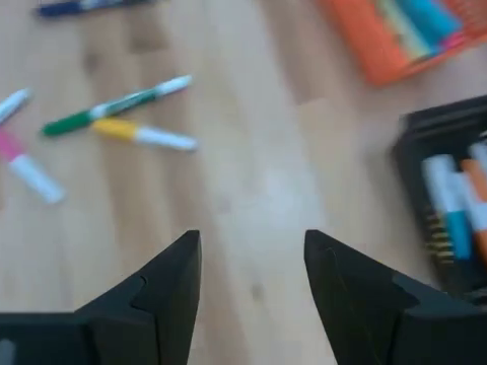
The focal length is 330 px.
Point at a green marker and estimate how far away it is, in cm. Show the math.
Position in the image: (79, 121)
Edge pixels: (44, 133), (191, 79)
Apparent size = sqrt((191 - 44)**2 + (133 - 79)**2) = 157 px
Physical size ~ 13.6 cm
Distance from the camera = focal length * physical size / apparent size = 330 * 13.6 / 157 = 28.6 cm
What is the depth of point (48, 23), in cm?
30.9
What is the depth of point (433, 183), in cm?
27.1
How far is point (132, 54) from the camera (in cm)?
30.4
